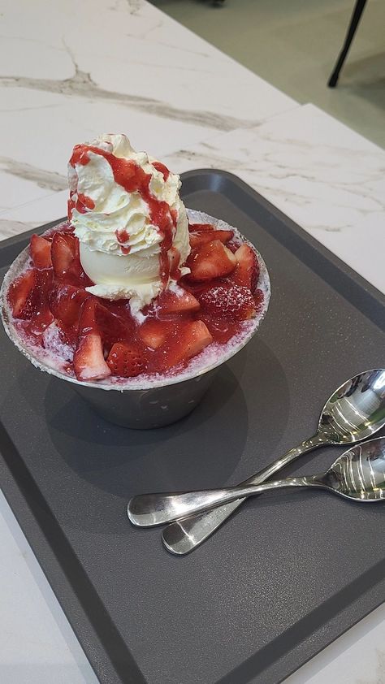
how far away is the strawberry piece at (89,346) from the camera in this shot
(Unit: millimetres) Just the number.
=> 447
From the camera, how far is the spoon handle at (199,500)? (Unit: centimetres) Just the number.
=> 47.1
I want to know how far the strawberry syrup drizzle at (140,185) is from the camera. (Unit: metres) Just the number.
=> 0.453
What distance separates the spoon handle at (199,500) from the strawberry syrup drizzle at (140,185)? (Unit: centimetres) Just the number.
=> 16.9
